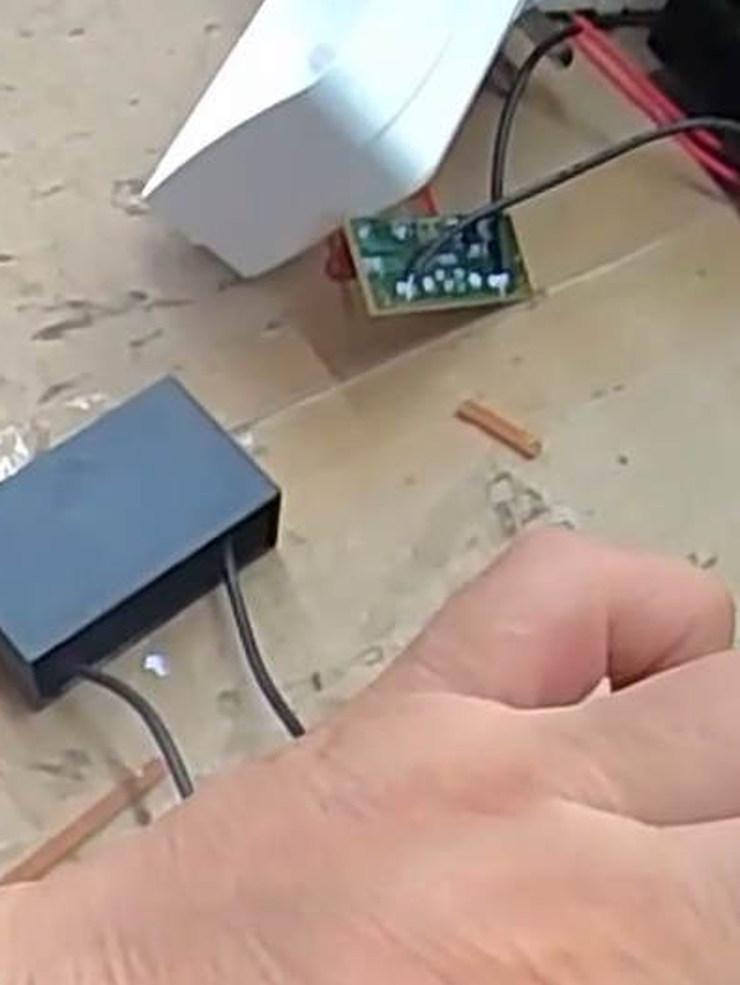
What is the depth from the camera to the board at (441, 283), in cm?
24.0
